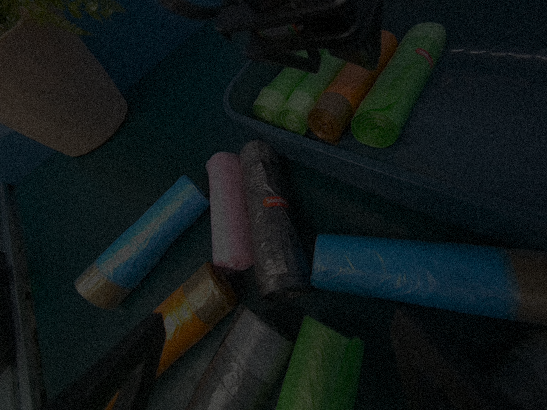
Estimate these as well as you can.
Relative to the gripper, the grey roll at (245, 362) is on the left.
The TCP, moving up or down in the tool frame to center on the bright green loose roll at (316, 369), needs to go 73mm down.
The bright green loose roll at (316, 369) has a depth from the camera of 151mm.
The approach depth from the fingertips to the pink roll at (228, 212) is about 149mm.
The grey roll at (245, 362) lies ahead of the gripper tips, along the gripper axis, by 36mm.
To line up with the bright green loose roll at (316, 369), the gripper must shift right.
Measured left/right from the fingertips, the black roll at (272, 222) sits 1mm to the left.
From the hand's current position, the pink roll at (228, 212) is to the left.
